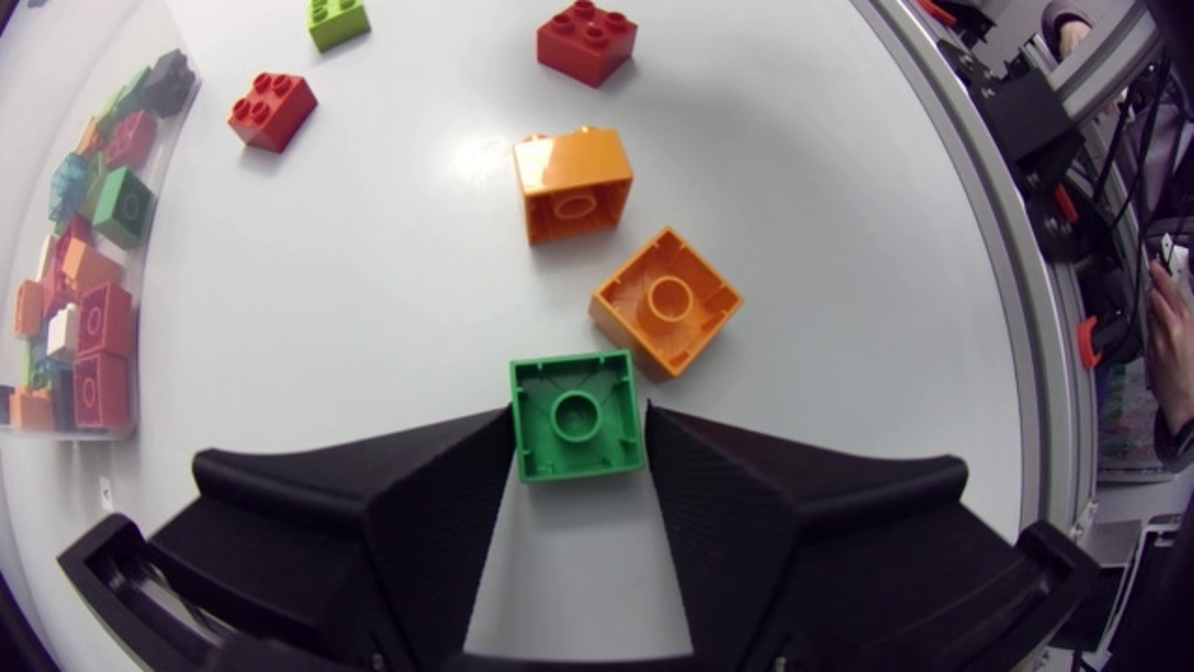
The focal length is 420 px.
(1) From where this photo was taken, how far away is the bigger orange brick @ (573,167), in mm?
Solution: Somewhere near 114mm.
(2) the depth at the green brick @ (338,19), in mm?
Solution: About 153mm.
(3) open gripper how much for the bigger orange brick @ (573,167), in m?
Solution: That'd be about 0.031m.
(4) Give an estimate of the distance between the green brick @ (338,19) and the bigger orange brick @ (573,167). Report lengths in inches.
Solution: 6.5in or so.
